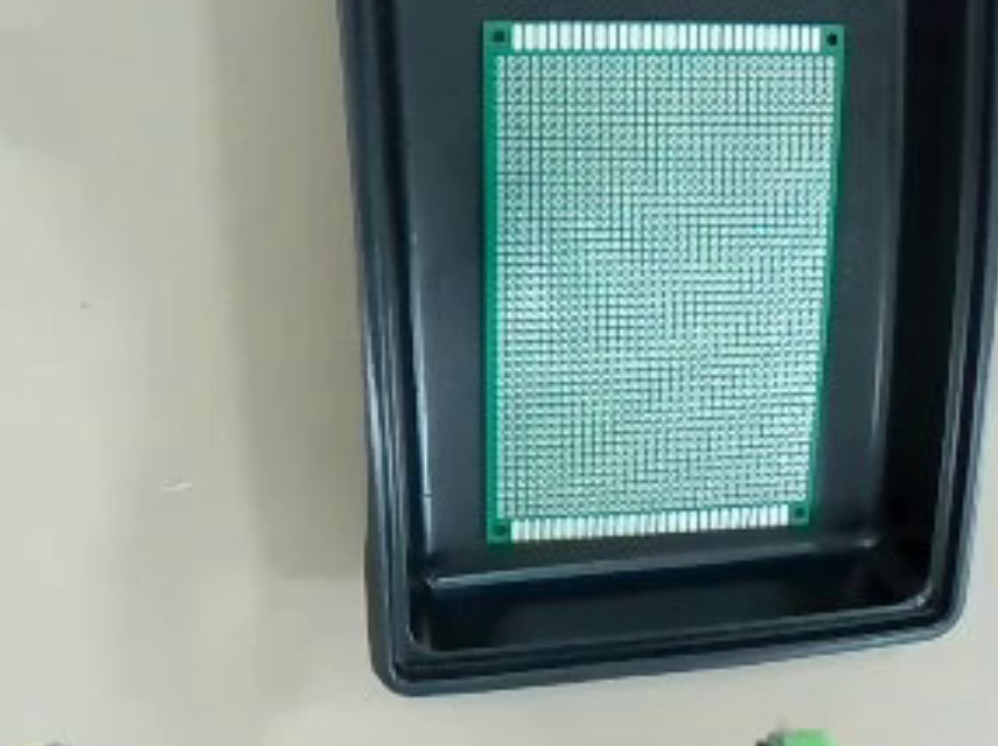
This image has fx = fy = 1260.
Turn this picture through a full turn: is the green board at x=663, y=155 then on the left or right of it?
right
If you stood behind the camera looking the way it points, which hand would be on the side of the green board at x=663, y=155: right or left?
right
